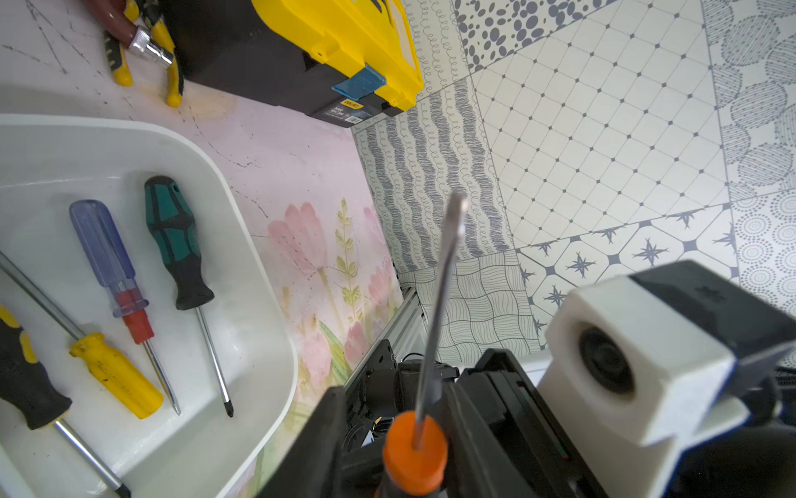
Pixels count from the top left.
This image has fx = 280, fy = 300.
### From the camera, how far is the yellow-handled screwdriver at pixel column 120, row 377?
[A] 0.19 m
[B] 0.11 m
A

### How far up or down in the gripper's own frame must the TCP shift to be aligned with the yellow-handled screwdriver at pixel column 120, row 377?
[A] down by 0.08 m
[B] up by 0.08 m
A

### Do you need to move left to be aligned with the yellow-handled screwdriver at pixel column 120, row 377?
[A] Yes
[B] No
A

